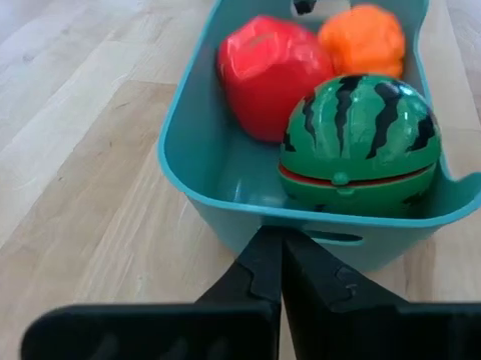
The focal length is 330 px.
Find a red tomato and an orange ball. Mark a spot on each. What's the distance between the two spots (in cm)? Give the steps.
Red tomato: at (275, 63), depth ≈ 14.6 cm
Orange ball: at (362, 39), depth ≈ 16.1 cm
Difference across the image ≈ 4.8 cm
Depth difference = 16.1 − 14.6 = 1.5 cm
Distance = √(difference across the image² + depth difference²) = √(4.8² + 1.5²) = 5.0 cm
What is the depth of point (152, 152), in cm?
19.6
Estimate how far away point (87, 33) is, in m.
0.294
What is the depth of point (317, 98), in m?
0.124
